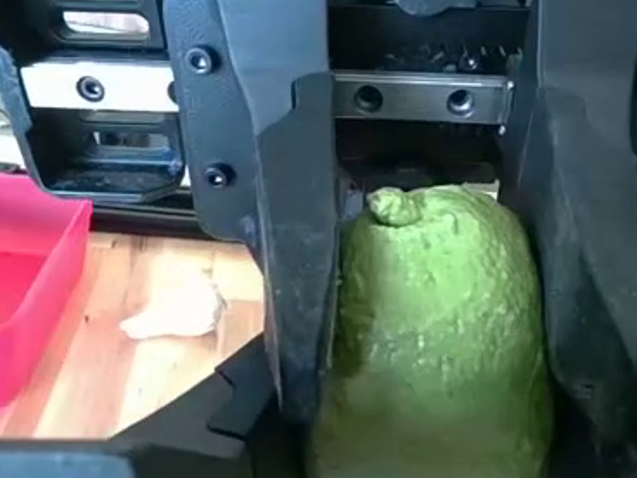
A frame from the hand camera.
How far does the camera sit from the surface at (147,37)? around 5 inches
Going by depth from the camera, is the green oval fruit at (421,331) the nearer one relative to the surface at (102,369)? yes
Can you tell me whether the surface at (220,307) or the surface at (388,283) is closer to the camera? the surface at (388,283)
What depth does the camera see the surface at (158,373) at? around 15 inches
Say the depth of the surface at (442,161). around 5 inches
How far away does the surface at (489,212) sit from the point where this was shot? around 3 inches
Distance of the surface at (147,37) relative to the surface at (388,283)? around 3 inches
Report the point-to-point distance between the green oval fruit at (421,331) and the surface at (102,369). around 14 inches
